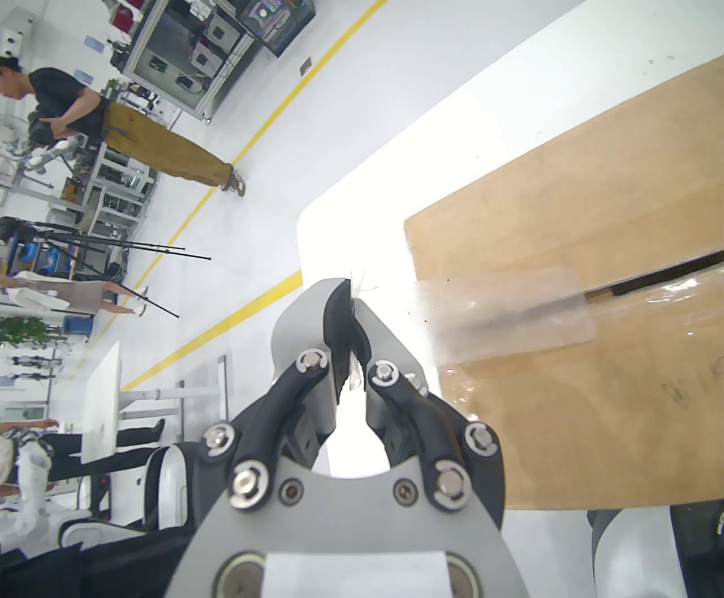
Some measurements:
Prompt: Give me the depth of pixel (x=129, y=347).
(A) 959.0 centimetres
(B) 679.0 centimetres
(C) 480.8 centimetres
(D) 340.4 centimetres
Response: (D)

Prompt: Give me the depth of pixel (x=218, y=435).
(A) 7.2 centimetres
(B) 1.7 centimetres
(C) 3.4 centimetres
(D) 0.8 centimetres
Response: (A)

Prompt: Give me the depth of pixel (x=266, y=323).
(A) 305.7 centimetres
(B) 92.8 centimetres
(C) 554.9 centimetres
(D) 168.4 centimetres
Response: (D)

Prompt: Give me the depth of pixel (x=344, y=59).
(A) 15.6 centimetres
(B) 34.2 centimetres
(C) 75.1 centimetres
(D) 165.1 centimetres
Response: (D)

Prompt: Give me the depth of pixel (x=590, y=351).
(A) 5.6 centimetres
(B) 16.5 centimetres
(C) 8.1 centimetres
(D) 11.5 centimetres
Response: (B)

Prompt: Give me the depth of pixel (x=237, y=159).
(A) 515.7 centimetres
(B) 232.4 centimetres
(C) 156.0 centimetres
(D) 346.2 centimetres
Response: (B)

